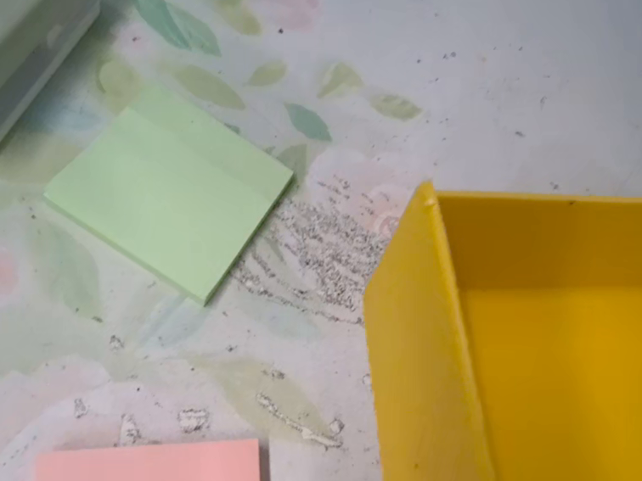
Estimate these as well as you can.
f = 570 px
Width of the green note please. ~3.1 inches
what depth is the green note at ~9.9 inches
